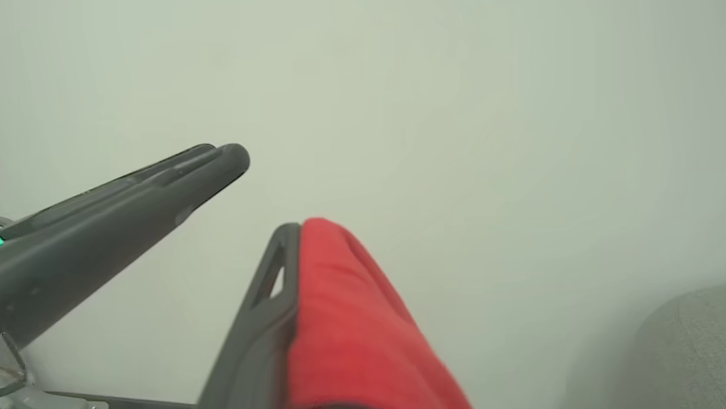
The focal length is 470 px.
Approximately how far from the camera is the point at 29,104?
649 mm

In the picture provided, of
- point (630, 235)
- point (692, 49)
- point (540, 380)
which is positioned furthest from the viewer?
point (540, 380)

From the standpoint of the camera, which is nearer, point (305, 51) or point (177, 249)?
point (305, 51)

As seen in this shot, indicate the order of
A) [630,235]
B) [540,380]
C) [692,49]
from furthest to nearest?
[540,380] > [630,235] > [692,49]

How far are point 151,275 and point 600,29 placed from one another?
677 millimetres

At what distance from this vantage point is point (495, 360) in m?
0.618

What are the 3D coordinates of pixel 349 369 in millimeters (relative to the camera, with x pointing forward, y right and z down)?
(68, -2, 25)

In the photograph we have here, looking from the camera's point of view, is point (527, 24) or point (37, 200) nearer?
point (527, 24)

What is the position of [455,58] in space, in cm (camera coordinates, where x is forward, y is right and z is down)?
(49.5, 9.5, -15.1)

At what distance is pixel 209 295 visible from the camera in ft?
2.290

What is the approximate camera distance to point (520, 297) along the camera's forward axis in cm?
57.6

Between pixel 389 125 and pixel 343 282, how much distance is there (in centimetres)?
46.3

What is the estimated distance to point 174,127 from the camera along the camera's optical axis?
0.606 metres

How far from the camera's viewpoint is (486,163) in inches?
20.79

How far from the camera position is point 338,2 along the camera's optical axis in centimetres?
50.2

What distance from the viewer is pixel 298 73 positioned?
54.0 cm

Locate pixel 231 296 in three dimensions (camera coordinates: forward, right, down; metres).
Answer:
(0.687, -0.200, 0.141)

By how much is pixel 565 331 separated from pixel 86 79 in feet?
2.332

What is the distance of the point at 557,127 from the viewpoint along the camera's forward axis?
19.51 inches

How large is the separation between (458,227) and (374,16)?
0.838ft

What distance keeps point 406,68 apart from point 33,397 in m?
0.900

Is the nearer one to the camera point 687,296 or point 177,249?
point 687,296

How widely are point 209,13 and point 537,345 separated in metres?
0.572
